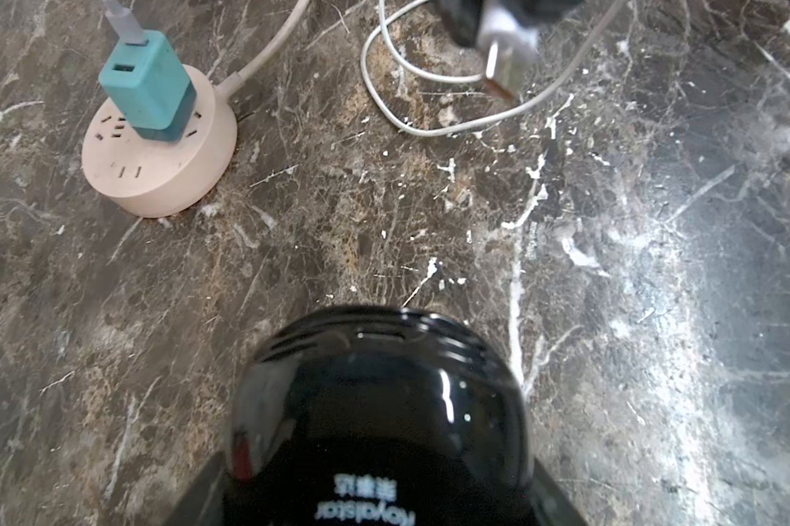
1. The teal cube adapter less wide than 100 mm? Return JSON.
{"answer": true}
